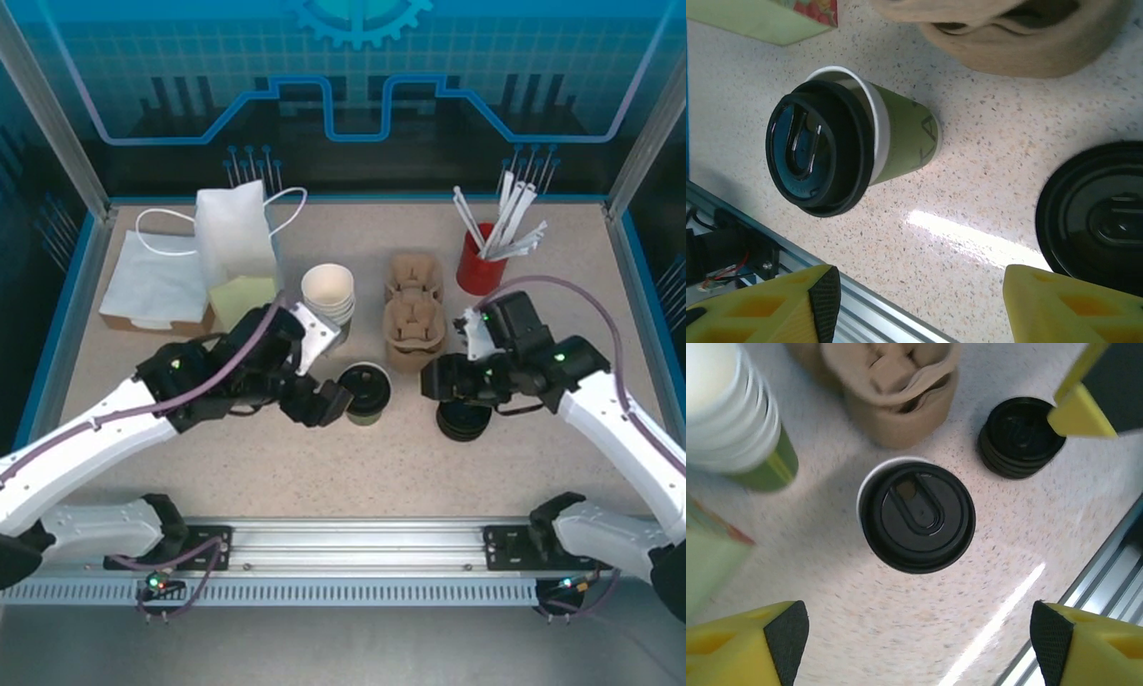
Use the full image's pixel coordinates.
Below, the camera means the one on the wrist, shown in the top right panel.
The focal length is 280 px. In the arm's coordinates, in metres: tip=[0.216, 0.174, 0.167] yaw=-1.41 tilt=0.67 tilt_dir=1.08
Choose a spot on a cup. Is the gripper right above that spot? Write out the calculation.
Cup: at (904, 146)
Where the gripper would land: (1023, 203)
Gap right in the picture ≈ -0.065 m
Gap up in the picture ≈ 0.046 m
Picture right, in the arm's axes = (cos(yaw), sin(yaw)) = (cos(-1.41), sin(-1.41)) = (0.160, -0.987)
Picture up, in the arm's axes = (-sin(yaw), cos(yaw)) = (0.987, 0.160)
Move = gap right · picture right + gap up · picture up = -0.065 · (0.160, -0.987) + 0.046 · (0.987, 0.160) = (0.035, 0.072) m
Goal = tip + move = (0.216, 0.174) + (0.035, 0.072) = (0.251, 0.246) m
Distance to move = √(0.035² + 0.072²) = 0.080 m
Lined up (within 0.02 m)? 0.080 ≥ 0.02, so no
